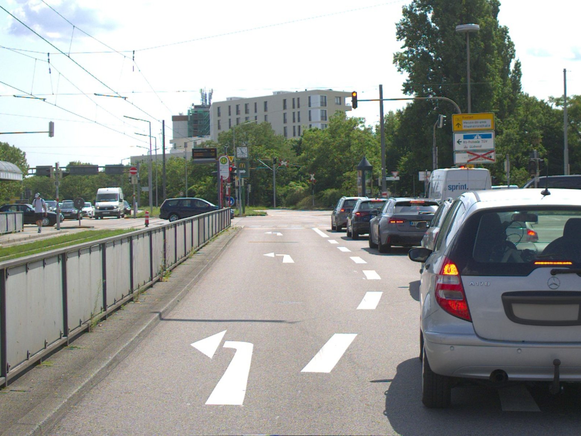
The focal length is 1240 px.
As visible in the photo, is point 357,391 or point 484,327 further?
point 357,391

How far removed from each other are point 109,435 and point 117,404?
3.72 ft

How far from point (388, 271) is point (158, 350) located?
516 inches

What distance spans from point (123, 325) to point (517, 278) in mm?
6611

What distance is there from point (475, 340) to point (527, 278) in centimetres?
52

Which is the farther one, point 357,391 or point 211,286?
point 211,286

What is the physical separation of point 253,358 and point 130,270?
13.6ft

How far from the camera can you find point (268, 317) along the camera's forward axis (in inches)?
618

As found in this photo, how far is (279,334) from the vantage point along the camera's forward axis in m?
13.8

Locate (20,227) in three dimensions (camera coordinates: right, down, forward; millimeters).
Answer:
(-11423, 397, 52719)

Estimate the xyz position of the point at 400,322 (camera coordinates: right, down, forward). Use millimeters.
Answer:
(1329, 1257, 15003)

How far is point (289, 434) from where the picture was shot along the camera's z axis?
8.00 m

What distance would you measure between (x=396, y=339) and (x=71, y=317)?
3663 millimetres

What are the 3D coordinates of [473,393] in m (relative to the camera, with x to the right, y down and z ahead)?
(1.25, 1.19, 8.49)

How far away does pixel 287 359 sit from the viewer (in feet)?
38.5

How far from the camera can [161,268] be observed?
758 inches

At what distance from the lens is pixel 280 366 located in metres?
11.3

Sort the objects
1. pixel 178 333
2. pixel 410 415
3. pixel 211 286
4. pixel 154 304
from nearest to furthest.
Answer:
pixel 410 415 < pixel 178 333 < pixel 154 304 < pixel 211 286

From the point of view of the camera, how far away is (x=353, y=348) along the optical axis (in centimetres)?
1260

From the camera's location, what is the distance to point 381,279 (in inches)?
888

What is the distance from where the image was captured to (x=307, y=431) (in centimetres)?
812

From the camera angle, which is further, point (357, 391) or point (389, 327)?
point (389, 327)

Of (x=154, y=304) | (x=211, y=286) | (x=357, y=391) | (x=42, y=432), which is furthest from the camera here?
(x=211, y=286)
